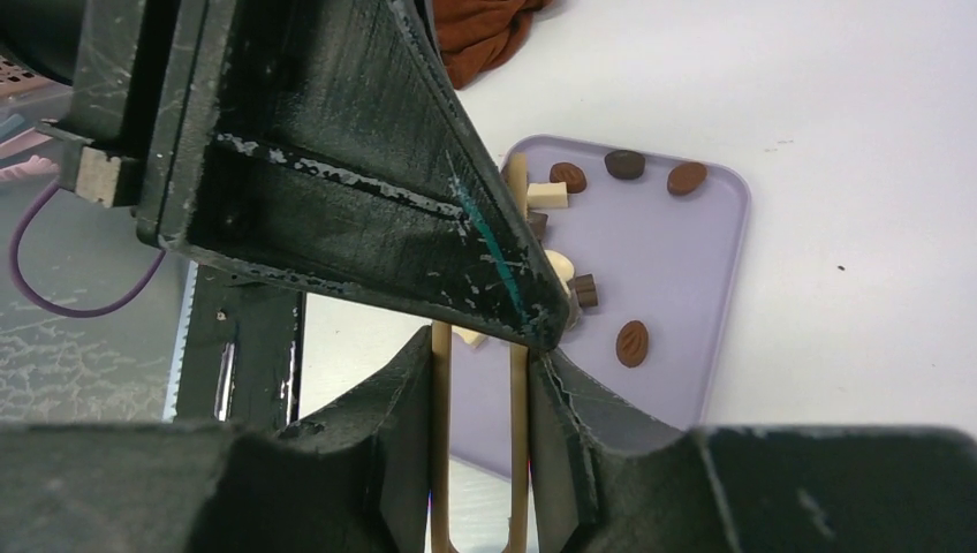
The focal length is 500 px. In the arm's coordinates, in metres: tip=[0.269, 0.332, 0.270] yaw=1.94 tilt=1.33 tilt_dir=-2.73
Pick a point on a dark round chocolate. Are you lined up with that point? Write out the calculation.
Dark round chocolate: at (690, 173)
Where the gripper would land, going straight down: (480, 334)
Gap right in the image ≈ 0.139 m
Gap up in the image ≈ 0.216 m
Image right, in the arm's axes = (cos(yaw), sin(yaw)) = (cos(1.94), sin(1.94)) = (-0.361, 0.933)
Image up, in the arm's axes = (-sin(yaw), cos(yaw)) = (-0.933, -0.361)
Move = gap right × image right + gap up × image up = 0.139 × (-0.361, 0.933) + 0.216 × (-0.933, -0.361) = (-0.252, 0.052) m
New position = tip + move = (0.269, 0.332) + (-0.252, 0.052) = (0.017, 0.384) m
Distance to move = √((-0.252)² + 0.052²) = 0.257 m
Lined up (within 0.02 m)? 0.257 ≥ 0.02, so no
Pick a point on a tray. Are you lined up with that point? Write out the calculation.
Tray: at (656, 241)
Where the gripper would land, going straight down: (480, 334)
Gap right in the image ≈ 0.105 m
Gap up in the image ≈ 0.161 m
Image right, in the arm's axes = (cos(yaw), sin(yaw)) = (cos(1.94), sin(1.94)) = (-0.361, 0.933)
Image up, in the arm's axes = (-sin(yaw), cos(yaw)) = (-0.933, -0.361)
Move = gap right × image right + gap up × image up = 0.105 × (-0.361, 0.933) + 0.161 × (-0.933, -0.361) = (-0.188, 0.040) m
New position = tip + move = (0.269, 0.332) + (-0.188, 0.040) = (0.081, 0.372) m
Distance to move = √((-0.188)² + 0.040²) = 0.192 m
Lined up (within 0.02 m)? 0.192 ≥ 0.02, so no
